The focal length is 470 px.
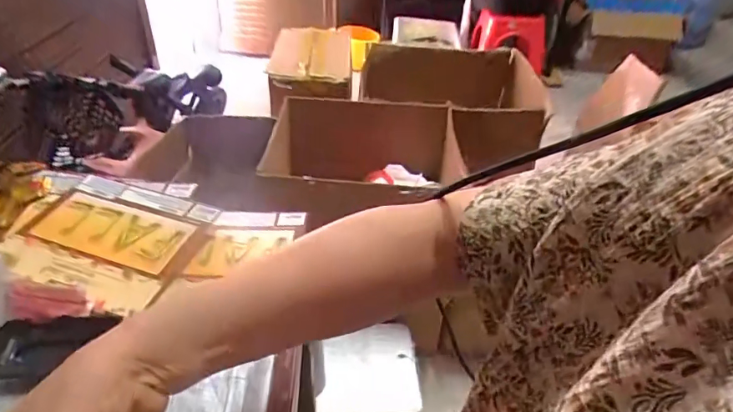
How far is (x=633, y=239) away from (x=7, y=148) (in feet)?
4.056

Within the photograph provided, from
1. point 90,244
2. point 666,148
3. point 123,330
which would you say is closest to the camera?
point 666,148

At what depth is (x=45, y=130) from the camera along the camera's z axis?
3.349 feet

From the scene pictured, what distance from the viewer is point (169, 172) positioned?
1479 millimetres

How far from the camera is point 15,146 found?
1036mm

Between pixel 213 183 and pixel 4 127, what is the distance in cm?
60.5

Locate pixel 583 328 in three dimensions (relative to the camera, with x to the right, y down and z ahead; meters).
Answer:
(0.125, 0.070, 0.269)

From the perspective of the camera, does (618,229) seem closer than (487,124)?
Yes

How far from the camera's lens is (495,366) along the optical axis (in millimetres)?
306

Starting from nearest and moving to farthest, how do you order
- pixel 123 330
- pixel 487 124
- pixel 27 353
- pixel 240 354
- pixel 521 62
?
pixel 123 330, pixel 240 354, pixel 27 353, pixel 487 124, pixel 521 62

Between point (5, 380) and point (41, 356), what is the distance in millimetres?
30

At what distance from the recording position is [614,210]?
0.250 meters

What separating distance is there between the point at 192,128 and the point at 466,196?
115.8 centimetres

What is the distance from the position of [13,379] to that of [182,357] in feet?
0.794

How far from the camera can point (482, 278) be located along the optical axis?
0.321m

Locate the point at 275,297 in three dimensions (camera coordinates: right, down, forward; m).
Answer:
(-0.059, 0.059, 0.301)

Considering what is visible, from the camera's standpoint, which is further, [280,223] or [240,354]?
[280,223]

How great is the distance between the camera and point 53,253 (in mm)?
501

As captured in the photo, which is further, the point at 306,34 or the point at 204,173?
the point at 306,34

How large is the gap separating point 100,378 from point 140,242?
0.277 meters

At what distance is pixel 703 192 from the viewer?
218 millimetres

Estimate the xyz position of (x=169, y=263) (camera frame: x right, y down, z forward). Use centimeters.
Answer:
(-20.8, 6.1, 49.4)

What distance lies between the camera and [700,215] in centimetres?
21.8
